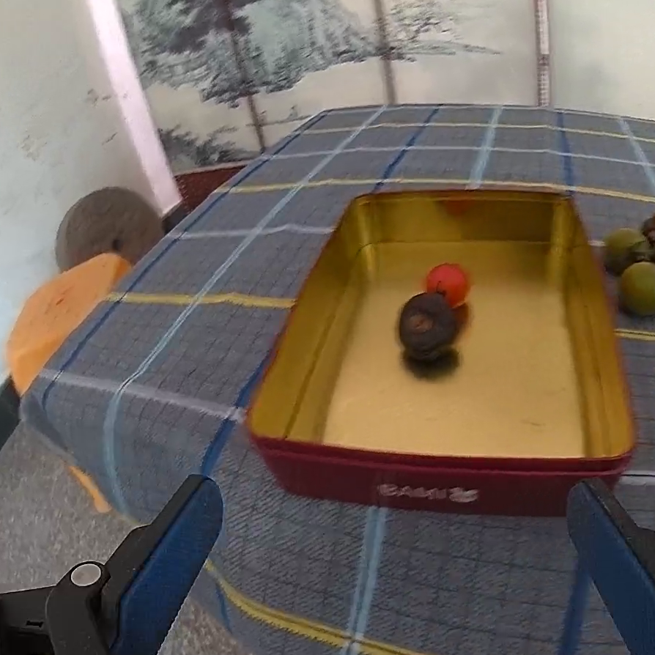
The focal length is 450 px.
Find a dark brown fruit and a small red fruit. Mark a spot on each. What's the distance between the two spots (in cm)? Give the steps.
Dark brown fruit: at (428, 327), depth ~ 26.7 cm
Small red fruit: at (445, 278), depth ~ 29.2 cm
Offset across the image ~ 3.7 cm
Depth offset = 29.2 - 26.7 = 2.5 cm
Total distance = sqrt(offset across the image**2 + depth offset**2) = sqrt(3.7**2 + 2.5**2) = 4.5 cm
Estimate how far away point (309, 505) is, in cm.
22.1
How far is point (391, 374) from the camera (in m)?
0.276
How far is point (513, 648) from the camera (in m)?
0.163
